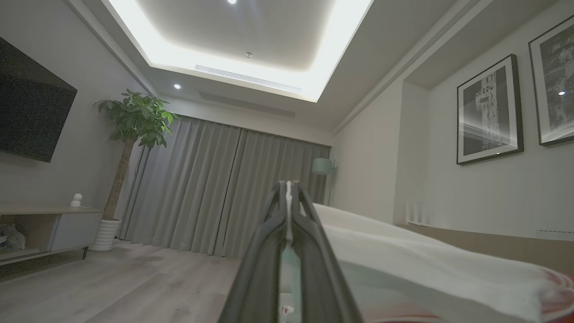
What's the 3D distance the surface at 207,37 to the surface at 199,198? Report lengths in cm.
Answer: Looks like 217.4 cm.
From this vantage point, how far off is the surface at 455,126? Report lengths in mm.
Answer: Roughly 1606 mm.
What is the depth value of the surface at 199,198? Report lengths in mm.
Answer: It's roughly 3355 mm from the lens.
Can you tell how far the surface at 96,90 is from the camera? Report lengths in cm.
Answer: Maybe 227.4 cm.
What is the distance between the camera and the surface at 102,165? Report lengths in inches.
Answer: 100.0 in.
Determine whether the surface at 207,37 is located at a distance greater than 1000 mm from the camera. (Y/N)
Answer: Y
